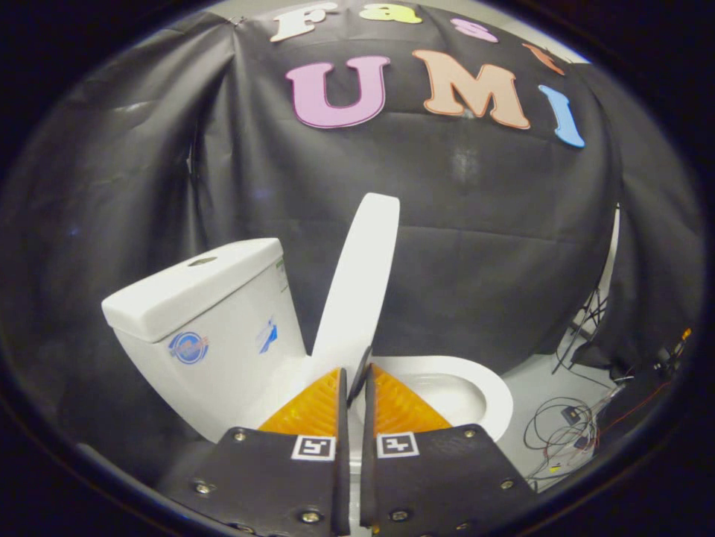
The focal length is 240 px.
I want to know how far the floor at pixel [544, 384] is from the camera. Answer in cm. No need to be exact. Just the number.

71

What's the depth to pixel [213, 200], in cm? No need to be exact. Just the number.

55

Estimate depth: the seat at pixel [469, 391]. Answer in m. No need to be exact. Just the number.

0.36

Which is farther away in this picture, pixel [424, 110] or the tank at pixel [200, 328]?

pixel [424, 110]

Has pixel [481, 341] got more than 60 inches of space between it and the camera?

nope

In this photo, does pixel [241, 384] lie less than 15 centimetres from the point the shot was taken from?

nope

